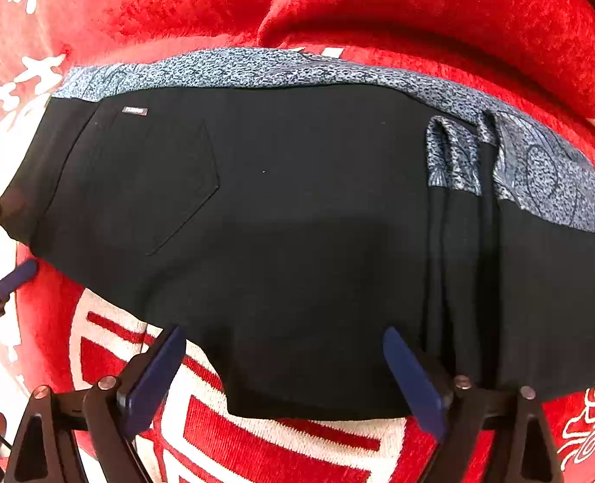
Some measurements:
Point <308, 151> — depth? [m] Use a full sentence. Point <308, 151> is at a depth of 0.130 m.
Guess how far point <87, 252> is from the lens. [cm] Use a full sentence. Measured from the camera, point <87, 252> is 14.4 cm away.
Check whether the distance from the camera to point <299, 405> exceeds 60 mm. yes
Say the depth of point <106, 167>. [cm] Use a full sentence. From the viewpoint of this photo, point <106, 167> is 15.3 cm away.
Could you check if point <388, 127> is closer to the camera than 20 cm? yes
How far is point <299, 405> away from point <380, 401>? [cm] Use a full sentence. The real-world distance between point <299, 405> and point <380, 401> is approximately 3.8 cm.
